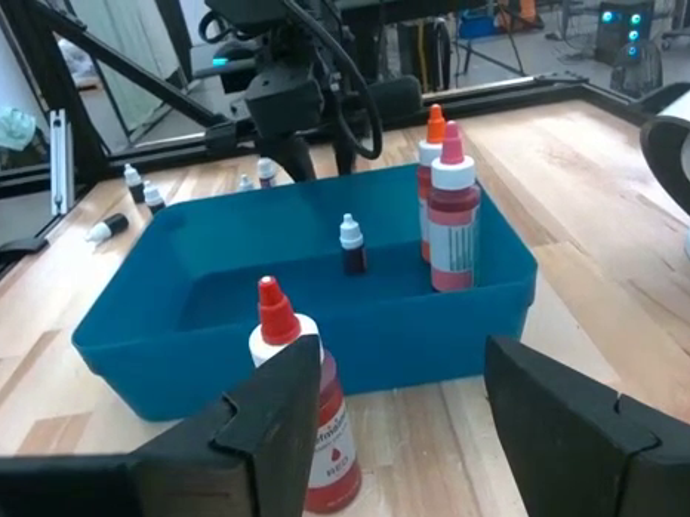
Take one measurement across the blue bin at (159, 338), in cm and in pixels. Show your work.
Real span ≈ 25.0 cm
Opposite edges: (76, 330), (530, 255)
Apparent span = sqrt((530 - 76)^2 + (330 - 255)^2) = 460 px
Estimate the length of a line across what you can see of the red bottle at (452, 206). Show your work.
Real span ≈ 3.2 cm
Opposite edges: (428, 206), (479, 206)
Apparent span = 479 - 428 = 51 px
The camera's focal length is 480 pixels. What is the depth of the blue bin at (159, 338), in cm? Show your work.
Depth = focal length * real span / apparent span = 480 * 25.0 / 460 = 26.1 cm
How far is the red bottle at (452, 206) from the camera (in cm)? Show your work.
Depth = focal length * real span / apparent span = 480 * 3.2 / 51 = 30.1 cm
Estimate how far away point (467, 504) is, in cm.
22.0
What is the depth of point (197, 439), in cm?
6.2
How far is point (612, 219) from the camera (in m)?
0.408
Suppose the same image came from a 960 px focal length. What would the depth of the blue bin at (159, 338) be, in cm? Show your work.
Depth = focal length * real span / apparent span = 960 * 25.0 / 460 = 52.2 cm
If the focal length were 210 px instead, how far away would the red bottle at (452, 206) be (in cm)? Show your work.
Depth = focal length * real span / apparent span = 210 * 3.2 / 51 = 13.2 cm
